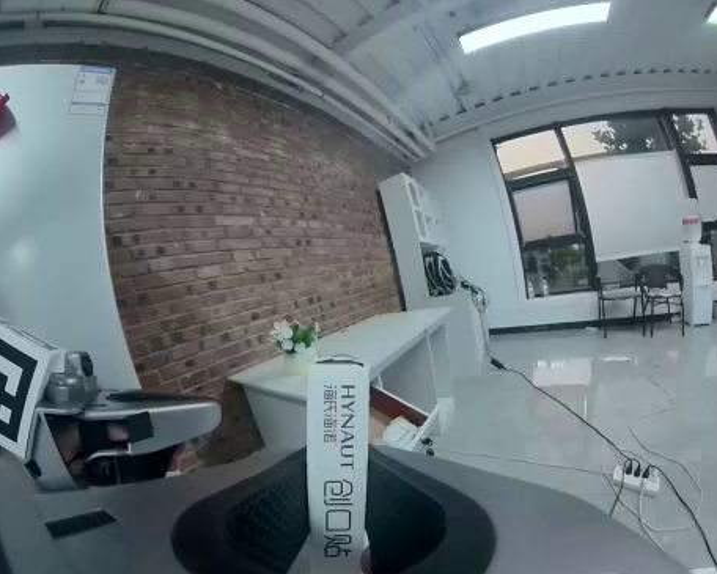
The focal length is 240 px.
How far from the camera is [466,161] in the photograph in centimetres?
286.6

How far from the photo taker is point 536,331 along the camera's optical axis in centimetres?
258.2

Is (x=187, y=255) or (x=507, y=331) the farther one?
(x=507, y=331)

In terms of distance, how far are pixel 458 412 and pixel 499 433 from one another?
34.5 cm

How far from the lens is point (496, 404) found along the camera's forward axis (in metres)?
1.382

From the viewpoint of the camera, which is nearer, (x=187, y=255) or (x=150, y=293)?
(x=150, y=293)

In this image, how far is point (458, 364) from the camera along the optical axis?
191.7cm

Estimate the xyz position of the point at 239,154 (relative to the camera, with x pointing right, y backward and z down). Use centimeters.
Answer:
(-61.4, -113.8, -72.4)

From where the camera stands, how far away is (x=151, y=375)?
25.57 inches

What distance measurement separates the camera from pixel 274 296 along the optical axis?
3.823ft

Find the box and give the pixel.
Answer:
(337,474)

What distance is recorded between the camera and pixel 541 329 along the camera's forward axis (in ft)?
8.392

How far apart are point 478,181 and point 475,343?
213.3 centimetres

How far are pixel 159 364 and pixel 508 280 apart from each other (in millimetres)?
3352

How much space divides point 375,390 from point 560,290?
3.046 m

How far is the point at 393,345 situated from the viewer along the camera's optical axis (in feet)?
2.938

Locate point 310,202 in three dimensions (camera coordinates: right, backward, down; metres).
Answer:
(-0.302, -1.509, -0.553)
